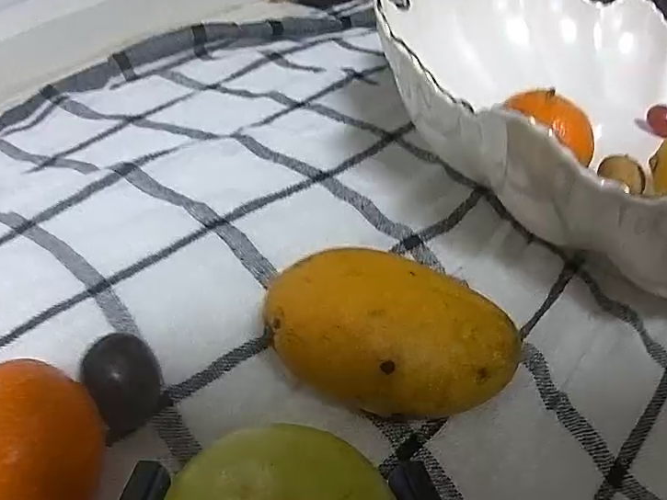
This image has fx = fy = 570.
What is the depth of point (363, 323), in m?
0.147
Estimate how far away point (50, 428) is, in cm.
12.8
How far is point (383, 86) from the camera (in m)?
0.313
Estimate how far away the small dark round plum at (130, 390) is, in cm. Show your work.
Actual size ~ 2.7 cm
Edges: (100, 339), (147, 419)
Apparent size = sqrt((147 - 100)**2 + (419 - 339)**2) = 93 px
Depth = focal length * actual size / apparent size = 570 * 2.7 / 93 = 16.5 cm
